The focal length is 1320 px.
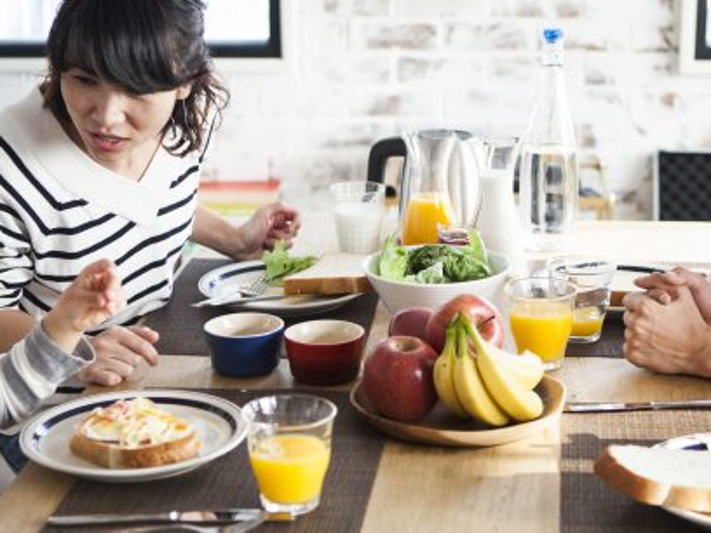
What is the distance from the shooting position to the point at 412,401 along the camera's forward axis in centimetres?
142

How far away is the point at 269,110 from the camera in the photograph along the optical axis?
3903 mm

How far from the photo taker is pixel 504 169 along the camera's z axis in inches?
81.7

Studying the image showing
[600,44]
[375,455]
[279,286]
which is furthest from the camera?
[600,44]

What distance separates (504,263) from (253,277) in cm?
45

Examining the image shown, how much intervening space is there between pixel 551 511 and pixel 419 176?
90 centimetres

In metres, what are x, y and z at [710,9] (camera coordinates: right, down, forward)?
(1.02, -0.74, 3.77)

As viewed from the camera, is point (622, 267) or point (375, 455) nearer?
point (375, 455)

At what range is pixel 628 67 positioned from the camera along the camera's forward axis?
3.77 m

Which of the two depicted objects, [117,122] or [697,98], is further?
[697,98]

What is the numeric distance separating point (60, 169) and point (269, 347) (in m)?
0.51

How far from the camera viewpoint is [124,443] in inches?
53.3

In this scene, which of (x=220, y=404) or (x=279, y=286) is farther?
(x=279, y=286)

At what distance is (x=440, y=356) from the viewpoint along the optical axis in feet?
4.67

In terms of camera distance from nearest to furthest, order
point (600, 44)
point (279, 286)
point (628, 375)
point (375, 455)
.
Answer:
point (375, 455) → point (628, 375) → point (279, 286) → point (600, 44)

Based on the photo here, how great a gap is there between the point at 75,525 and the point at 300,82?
273cm

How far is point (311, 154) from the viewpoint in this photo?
392 cm

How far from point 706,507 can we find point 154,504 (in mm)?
529

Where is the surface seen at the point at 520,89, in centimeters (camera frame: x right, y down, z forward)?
(48, -51, 382)

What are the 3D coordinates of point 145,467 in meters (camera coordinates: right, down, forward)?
(-0.21, 0.20, 1.33)

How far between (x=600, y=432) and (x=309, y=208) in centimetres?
254

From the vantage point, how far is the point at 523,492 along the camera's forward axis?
1.31m

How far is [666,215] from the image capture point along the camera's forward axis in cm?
380
